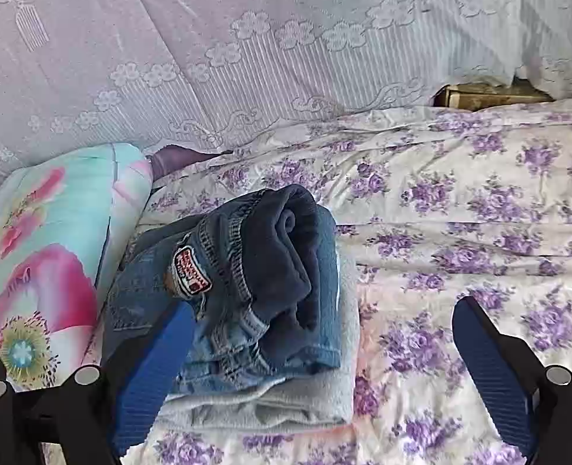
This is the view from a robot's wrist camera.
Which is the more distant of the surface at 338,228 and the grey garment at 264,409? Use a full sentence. Of the surface at 338,228 and the grey garment at 264,409, the more remote from the camera is the surface at 338,228.
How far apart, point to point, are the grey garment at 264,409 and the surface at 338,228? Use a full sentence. The distance from the grey garment at 264,409 to the surface at 338,228 is 237 millimetres.
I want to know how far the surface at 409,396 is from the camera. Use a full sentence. From the lens, the surface at 409,396 is about 315 millimetres away.
